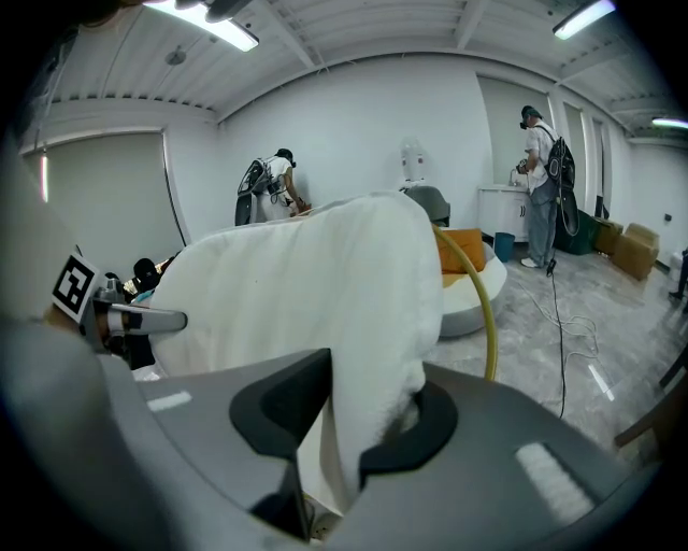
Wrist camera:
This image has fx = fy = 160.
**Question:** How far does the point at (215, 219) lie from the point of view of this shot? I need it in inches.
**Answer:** 86.7 in

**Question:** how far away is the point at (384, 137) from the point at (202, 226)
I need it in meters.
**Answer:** 2.931 m

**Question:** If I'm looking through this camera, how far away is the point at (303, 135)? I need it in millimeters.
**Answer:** 1856 mm

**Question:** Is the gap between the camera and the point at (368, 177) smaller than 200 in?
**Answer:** yes

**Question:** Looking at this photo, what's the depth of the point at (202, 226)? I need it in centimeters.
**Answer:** 200.8 cm

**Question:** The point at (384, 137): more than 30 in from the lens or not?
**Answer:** yes

